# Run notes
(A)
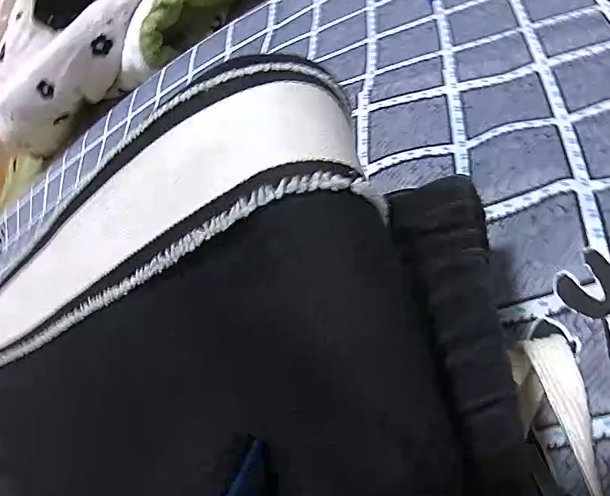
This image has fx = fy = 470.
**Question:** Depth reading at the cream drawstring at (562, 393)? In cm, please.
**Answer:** 10.0 cm

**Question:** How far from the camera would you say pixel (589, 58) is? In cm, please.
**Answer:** 16.3 cm

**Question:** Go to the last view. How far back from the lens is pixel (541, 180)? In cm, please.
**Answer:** 14.4 cm

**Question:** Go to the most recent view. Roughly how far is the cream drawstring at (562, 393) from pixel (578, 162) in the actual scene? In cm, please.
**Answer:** 8.2 cm

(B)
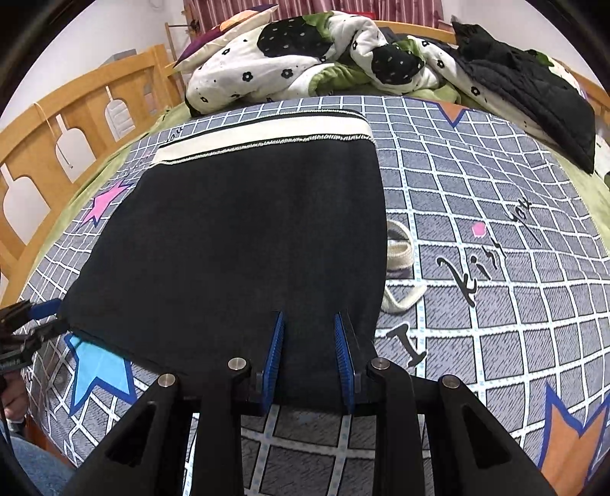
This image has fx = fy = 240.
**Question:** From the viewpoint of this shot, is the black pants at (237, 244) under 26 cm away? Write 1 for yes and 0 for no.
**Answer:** 1

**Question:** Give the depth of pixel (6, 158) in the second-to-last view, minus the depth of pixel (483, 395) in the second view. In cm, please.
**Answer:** 91.6 cm

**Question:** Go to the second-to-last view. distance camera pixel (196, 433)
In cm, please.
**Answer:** 11.9 cm

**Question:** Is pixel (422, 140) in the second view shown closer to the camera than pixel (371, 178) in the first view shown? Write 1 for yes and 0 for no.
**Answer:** 0

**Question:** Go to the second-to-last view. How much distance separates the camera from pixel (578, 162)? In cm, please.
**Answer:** 13.9 cm

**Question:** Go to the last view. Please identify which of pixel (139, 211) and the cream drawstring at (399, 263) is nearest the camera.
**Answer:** the cream drawstring at (399, 263)

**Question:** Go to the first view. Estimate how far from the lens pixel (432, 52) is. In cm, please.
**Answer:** 22.4 cm

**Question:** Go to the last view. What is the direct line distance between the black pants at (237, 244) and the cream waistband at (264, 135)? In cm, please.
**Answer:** 12.0 cm

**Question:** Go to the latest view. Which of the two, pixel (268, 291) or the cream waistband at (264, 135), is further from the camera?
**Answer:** the cream waistband at (264, 135)

